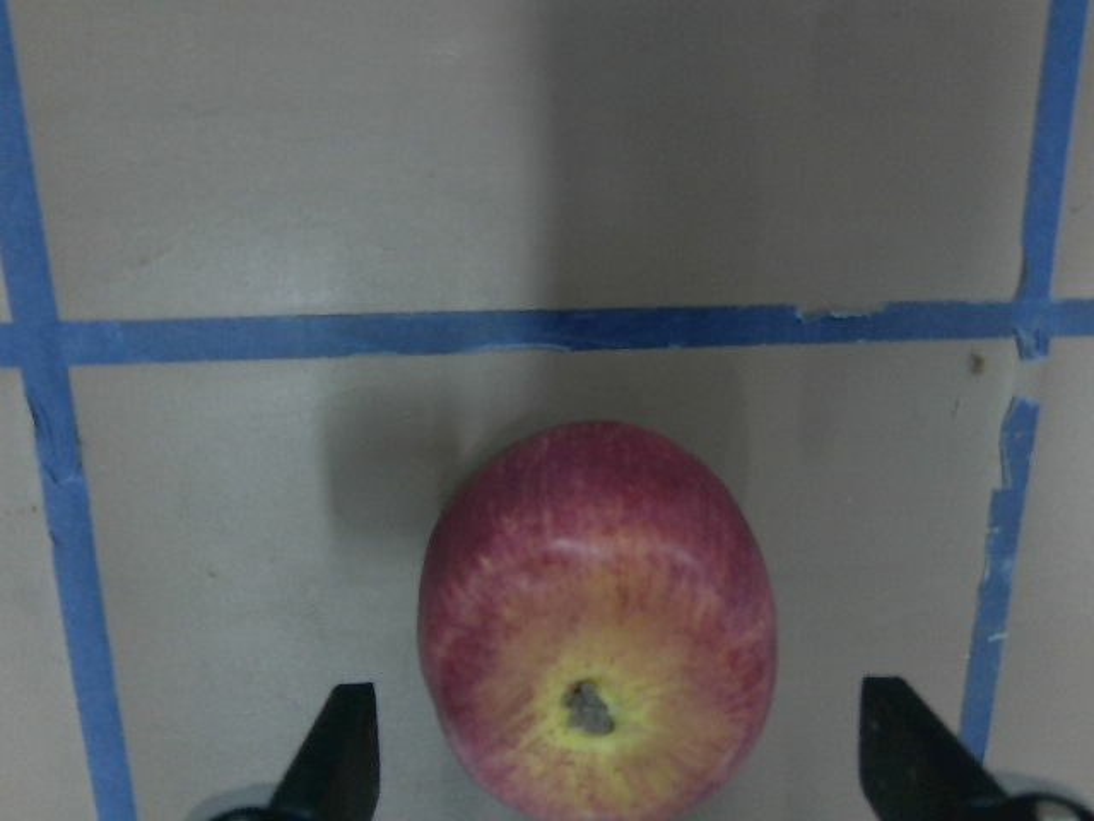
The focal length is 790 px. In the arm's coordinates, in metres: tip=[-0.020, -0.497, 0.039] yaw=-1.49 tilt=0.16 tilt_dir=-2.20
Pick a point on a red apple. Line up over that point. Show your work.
Red apple: pixel (599, 608)
Going straight down, the gripper lands at: (613, 698)
Error right in the image ≈ -0.005 m
Error up in the image ≈ 0.027 m
Image right, in the arm's axes = (cos(yaw), sin(yaw)) = (cos(-1.49), sin(-1.49)) = (0.081, -0.997)
Image up, in the arm's axes = (-sin(yaw), cos(yaw)) = (0.997, 0.081)
Move = error right × image right + error up × image up = -0.005 × (0.081, -0.997) + 0.027 × (0.997, 0.081) = (0.027, 0.007) m
New position = tip + move = (-0.020, -0.497) + (0.027, 0.007) = (0.007, -0.490) m
Length of the move = √(0.027² + 0.007²) = 0.028 m
Lined up before the move (within 0.02 m)? 0.028 ≥ 0.02, so no
